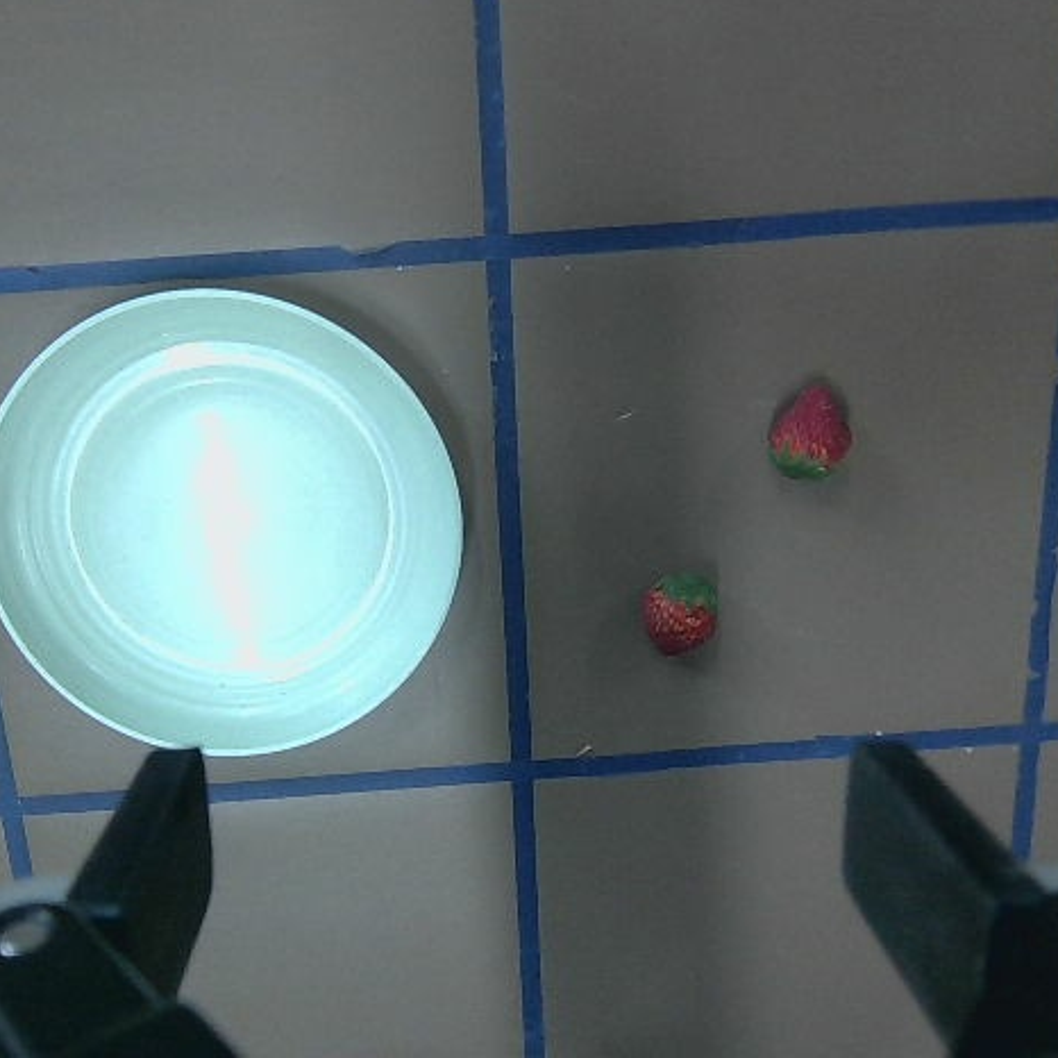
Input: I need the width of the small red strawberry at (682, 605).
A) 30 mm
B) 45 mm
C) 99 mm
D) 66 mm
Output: A
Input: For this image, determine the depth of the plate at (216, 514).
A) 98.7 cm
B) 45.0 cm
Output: B
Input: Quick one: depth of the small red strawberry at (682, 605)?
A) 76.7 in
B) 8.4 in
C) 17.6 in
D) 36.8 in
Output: C
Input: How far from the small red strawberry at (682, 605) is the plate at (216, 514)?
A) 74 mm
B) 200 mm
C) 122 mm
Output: B
